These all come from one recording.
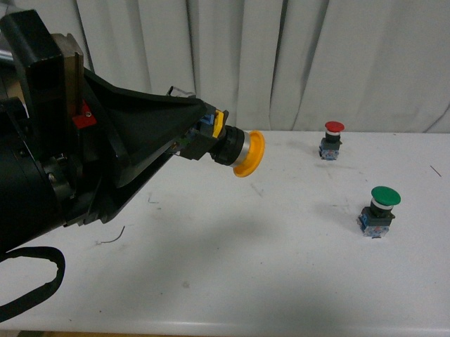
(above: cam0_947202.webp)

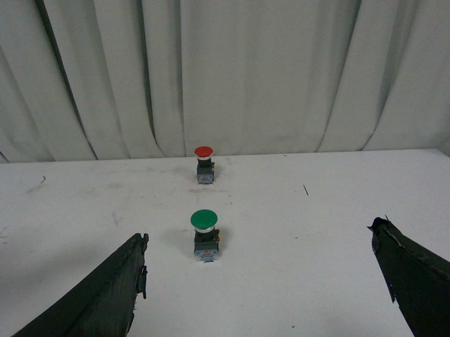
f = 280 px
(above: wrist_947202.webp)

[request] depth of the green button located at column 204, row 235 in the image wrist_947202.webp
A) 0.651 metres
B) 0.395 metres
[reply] B
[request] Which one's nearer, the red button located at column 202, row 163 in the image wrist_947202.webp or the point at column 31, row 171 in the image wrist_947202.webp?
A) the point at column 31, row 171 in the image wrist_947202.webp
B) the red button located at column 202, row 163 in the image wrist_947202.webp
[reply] B
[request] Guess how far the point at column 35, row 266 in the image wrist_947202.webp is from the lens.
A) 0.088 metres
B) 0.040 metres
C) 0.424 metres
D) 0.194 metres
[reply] C
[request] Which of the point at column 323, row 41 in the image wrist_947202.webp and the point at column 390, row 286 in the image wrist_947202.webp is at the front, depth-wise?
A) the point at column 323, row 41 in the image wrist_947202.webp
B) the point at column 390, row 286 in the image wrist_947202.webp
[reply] B
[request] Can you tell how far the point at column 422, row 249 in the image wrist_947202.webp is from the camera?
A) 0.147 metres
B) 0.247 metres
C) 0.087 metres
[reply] C
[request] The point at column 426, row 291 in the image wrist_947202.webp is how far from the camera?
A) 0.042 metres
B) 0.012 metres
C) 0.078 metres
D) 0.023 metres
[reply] C
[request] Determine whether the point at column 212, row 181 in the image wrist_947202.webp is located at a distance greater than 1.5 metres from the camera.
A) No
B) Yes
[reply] A
